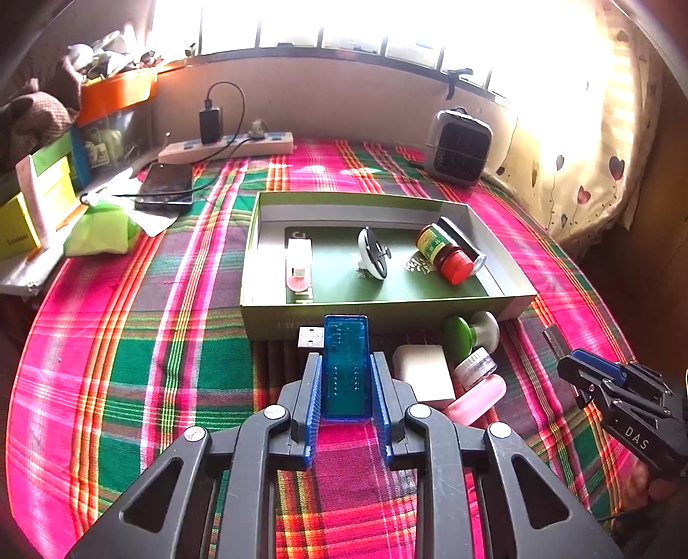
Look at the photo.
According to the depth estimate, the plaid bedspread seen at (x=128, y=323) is 0.158 m from the camera.
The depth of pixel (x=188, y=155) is 0.361 m.
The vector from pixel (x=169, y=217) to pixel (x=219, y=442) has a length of 0.273 m.
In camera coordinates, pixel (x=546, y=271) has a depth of 0.288 m.
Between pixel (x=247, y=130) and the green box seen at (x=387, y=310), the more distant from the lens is pixel (x=247, y=130).
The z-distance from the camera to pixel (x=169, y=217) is 0.245 m.
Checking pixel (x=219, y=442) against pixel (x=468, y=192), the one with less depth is pixel (x=219, y=442).
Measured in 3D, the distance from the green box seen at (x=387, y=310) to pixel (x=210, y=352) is 0.119 m.
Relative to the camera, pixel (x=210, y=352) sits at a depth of 0.158 m.
